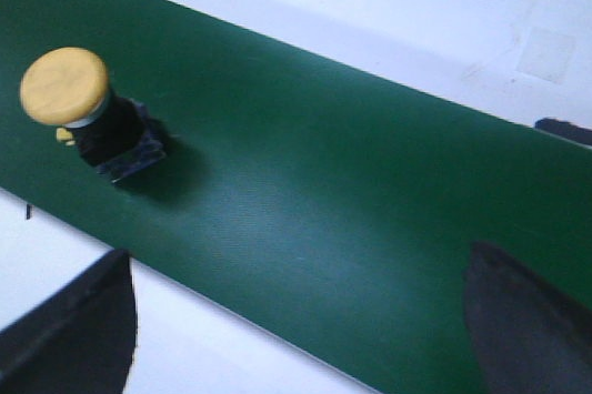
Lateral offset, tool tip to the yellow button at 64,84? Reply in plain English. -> 4.1 in left, more or less.
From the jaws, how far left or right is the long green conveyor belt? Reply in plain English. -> About 0.3 in right, I think.
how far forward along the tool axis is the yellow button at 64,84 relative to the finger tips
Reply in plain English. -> Roughly 5.2 in.
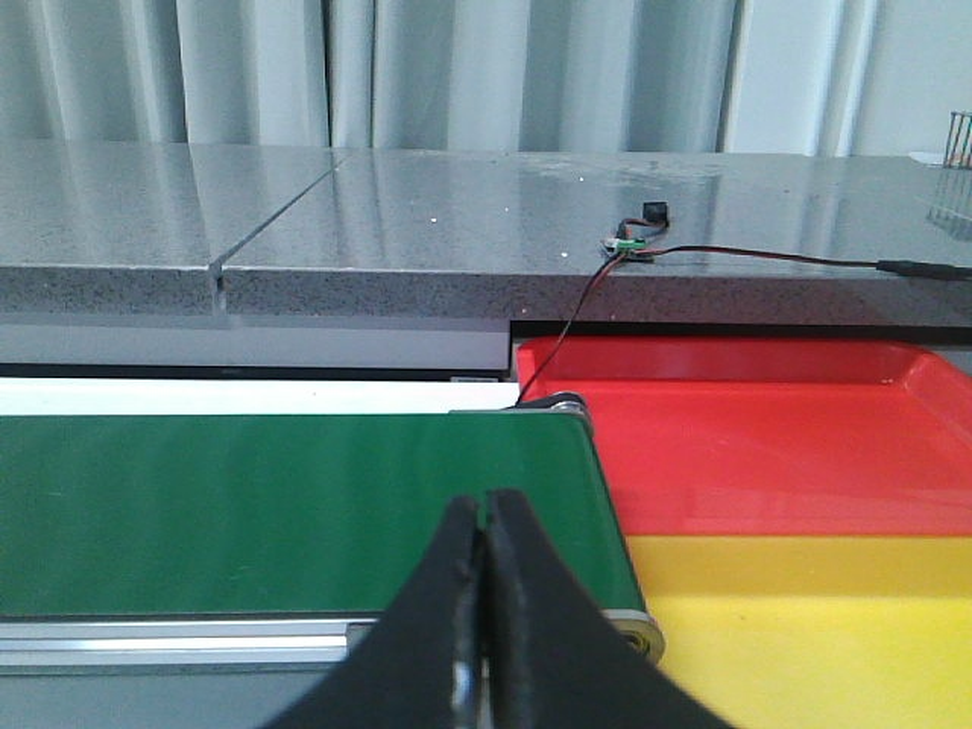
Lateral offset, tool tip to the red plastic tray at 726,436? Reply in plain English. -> 6.5 in right, more or less.
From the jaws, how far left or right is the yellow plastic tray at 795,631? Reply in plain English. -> About 5.6 in right, I think.
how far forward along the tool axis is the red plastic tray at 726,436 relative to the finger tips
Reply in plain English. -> Roughly 14.5 in.
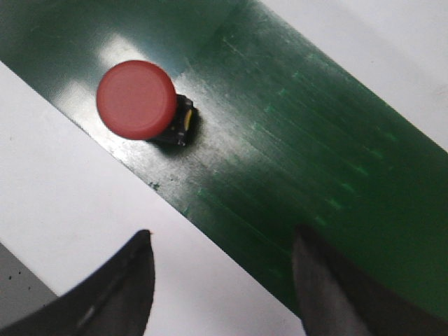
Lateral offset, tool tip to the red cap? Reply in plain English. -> 1.8 in left, more or less.
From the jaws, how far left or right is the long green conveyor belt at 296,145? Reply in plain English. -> About 1.8 in right, I think.
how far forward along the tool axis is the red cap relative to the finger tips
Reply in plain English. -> Roughly 2.8 in.
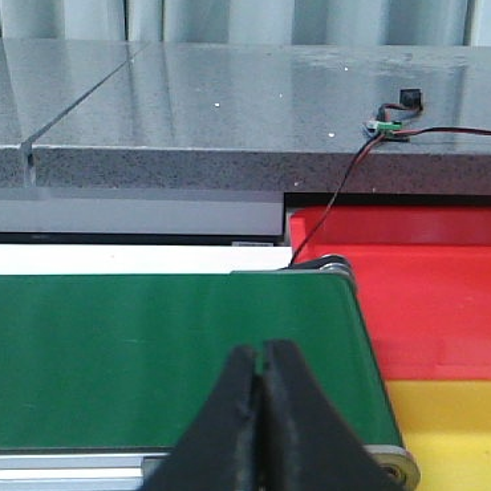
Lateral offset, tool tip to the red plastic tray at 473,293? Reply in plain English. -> 6.5 in right, more or less.
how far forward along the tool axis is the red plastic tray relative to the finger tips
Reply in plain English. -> Roughly 14.5 in.
